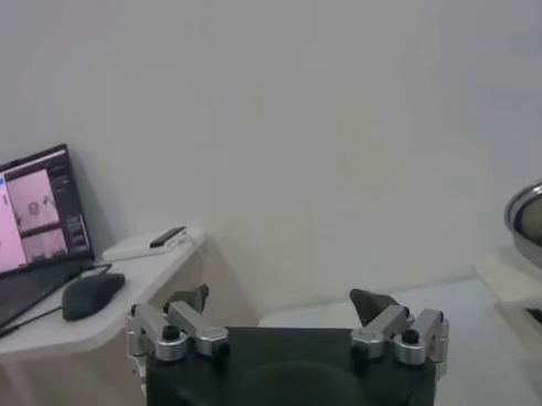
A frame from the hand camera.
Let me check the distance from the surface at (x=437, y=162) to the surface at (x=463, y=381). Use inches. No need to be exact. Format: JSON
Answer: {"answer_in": 13}
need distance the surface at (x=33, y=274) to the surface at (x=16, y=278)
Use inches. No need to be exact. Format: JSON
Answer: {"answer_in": 2}
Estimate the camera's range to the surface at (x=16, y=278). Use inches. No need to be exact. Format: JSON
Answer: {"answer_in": 30}
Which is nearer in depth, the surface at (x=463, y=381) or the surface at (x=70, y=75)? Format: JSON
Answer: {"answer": "surface at (x=463, y=381)"}
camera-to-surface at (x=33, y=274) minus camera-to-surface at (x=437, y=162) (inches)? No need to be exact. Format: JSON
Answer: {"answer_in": 6}
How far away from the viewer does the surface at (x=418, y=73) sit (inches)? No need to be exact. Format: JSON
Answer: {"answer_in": 23}
